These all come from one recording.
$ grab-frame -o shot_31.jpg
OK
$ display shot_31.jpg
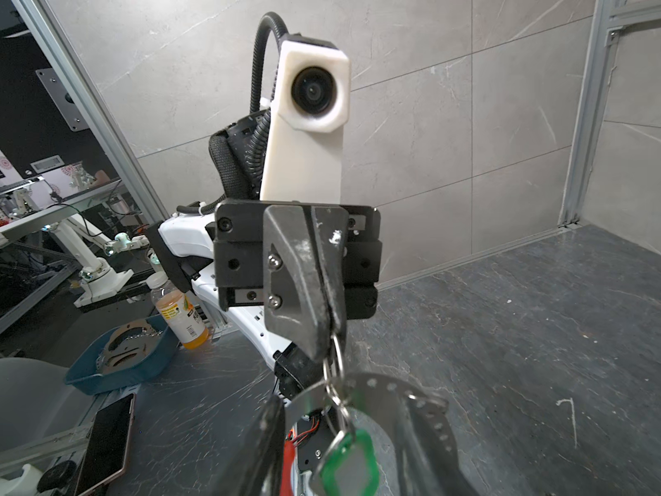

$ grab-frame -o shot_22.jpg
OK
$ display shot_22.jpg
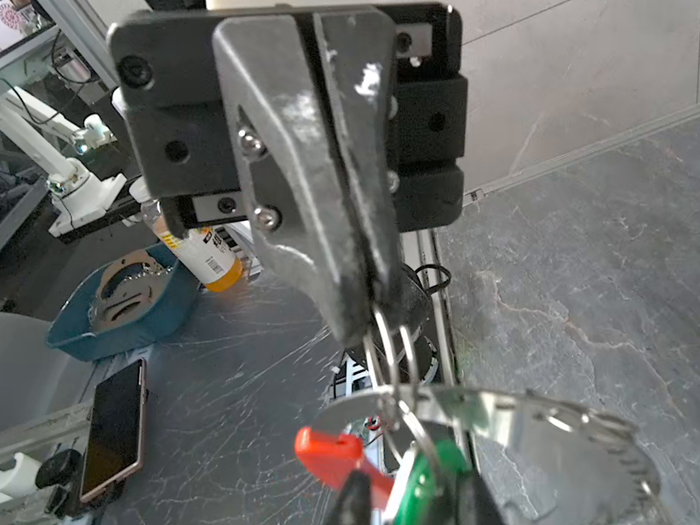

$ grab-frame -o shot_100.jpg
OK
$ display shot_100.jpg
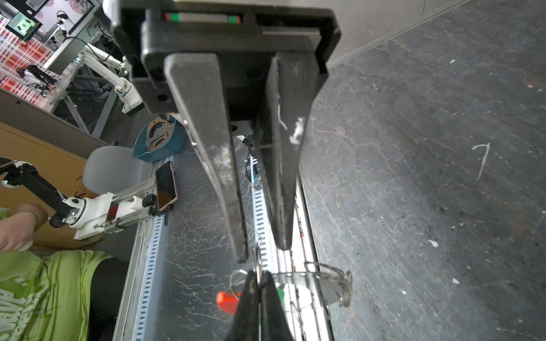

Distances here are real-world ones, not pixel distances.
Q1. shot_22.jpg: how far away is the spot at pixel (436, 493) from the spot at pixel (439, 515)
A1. Best guess: 3 millimetres.

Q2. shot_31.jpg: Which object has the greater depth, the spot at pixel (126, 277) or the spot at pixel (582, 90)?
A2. It would be the spot at pixel (126, 277).

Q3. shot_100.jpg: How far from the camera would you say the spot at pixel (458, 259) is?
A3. The camera is 296 millimetres from the spot at pixel (458, 259).

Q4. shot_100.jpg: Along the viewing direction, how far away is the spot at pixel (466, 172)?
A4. Roughly 334 millimetres.

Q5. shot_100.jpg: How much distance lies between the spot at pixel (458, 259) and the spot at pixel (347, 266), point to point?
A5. Best guess: 161 millimetres.

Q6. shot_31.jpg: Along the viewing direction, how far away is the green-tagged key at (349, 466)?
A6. Around 104 millimetres.

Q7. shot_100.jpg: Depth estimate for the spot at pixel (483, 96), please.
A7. Approximately 369 millimetres.

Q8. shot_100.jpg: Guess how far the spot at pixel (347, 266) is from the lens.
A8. About 355 millimetres.

